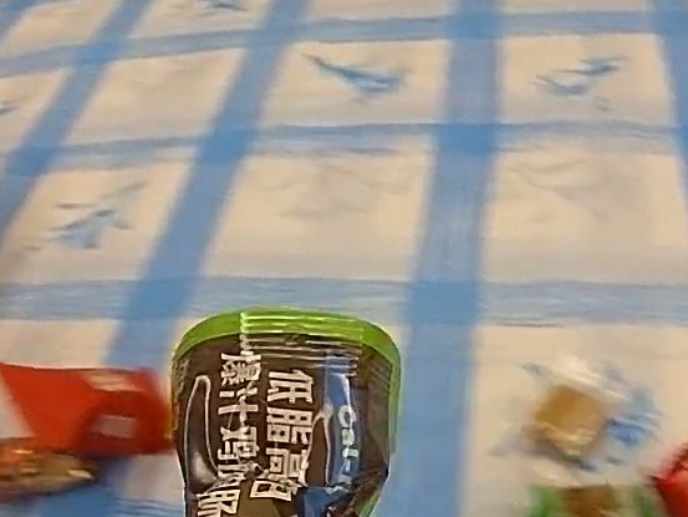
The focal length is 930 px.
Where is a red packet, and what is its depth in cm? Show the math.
Location: (77, 407)
Edges: (79, 454), (83, 369)
Size in pixels = √((83 - 79)² + (454 - 369)²) = 85 px
Physical size ≈ 3.0 cm
Distance = focal length × physical size / size in pixels = 930 × 3.0 / 85 = 32.8 cm
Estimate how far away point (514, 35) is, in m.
0.48
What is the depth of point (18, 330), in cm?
40.1
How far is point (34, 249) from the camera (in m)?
0.44
